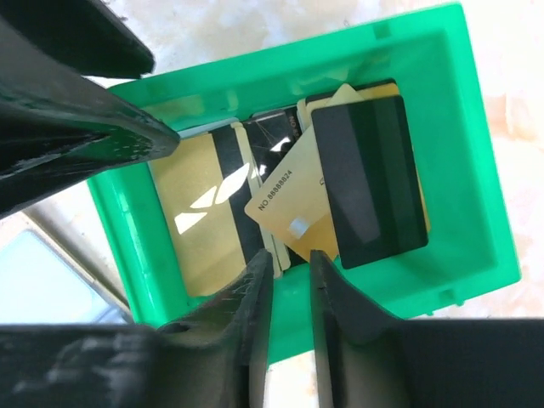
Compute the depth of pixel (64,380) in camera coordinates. about 32 mm
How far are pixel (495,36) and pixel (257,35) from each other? about 147 mm
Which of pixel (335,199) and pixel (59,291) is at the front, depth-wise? pixel (335,199)
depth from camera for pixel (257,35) about 214 mm
